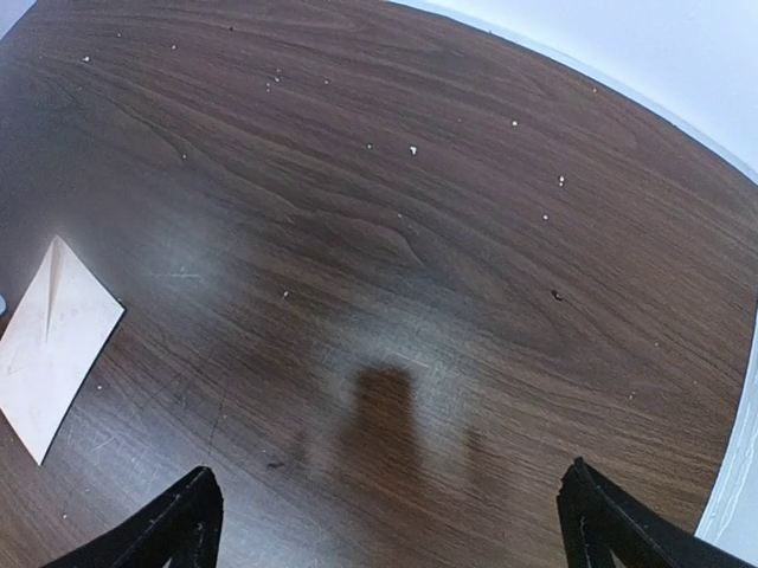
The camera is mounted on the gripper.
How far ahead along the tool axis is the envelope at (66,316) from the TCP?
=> Moving straight along its axis, the tool tip reaches the level of the envelope after 15.4 cm.
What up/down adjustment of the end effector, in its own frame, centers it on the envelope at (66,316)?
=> In the gripper's own frame, the vertical correction needed to align with the envelope at (66,316) is 3.9 cm down.
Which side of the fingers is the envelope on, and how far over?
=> Compared with the fingertips, the envelope sits off to the side by 25.5 cm left.
